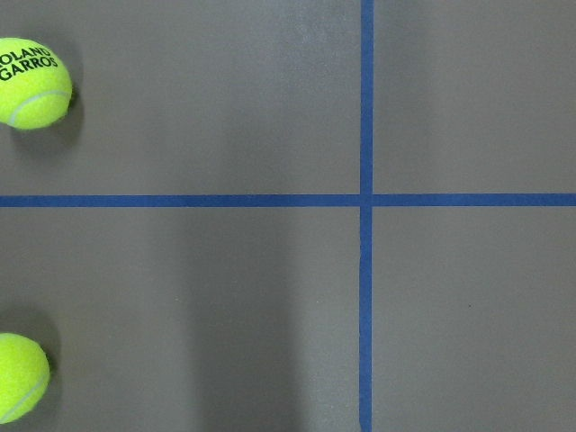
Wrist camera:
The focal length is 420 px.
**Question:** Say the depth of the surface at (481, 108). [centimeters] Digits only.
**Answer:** 32.8

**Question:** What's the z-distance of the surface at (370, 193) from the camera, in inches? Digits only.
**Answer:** 13.3

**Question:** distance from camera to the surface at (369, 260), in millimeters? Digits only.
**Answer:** 338

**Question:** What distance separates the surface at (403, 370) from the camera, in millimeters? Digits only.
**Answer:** 336

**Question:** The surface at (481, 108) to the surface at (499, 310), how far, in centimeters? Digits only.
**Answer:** 16.0

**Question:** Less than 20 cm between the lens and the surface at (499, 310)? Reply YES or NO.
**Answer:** NO

